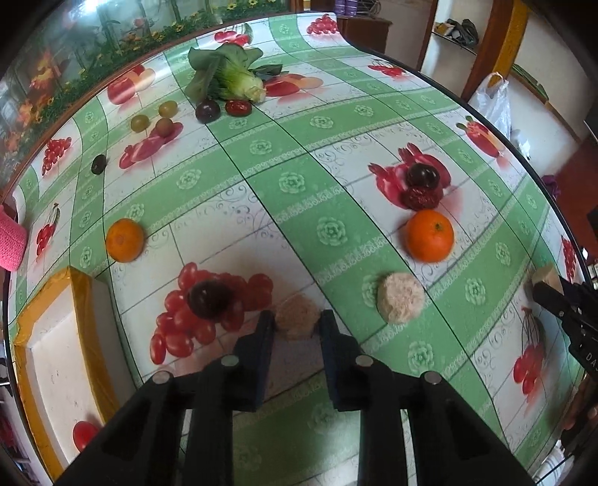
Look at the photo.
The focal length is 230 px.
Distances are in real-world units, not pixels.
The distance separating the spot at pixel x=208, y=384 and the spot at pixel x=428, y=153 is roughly 24.7 cm.
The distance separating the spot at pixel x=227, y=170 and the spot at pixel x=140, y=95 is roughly 28.7 cm.
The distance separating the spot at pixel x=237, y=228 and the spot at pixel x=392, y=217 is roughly 11.0 cm.
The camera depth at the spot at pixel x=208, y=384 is 6.5 cm.
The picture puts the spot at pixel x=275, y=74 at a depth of 23.8 cm.
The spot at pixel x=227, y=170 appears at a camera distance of 17.4 cm.
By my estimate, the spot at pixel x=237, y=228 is 15.2 cm from the camera.
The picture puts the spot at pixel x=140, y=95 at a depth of 24.1 cm.
